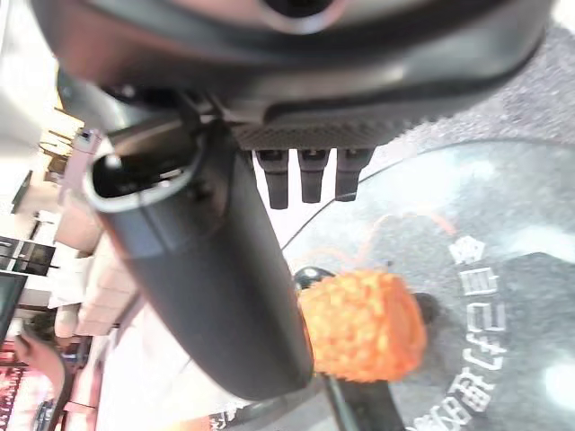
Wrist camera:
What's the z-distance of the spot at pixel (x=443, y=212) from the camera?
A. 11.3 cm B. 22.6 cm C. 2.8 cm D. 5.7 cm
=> B
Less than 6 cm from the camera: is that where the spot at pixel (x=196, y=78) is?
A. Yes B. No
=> A
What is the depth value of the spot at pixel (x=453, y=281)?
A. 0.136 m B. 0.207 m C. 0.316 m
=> B
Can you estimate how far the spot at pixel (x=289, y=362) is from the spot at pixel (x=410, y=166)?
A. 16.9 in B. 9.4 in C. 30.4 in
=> B
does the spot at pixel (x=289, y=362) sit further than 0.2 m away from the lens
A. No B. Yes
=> A
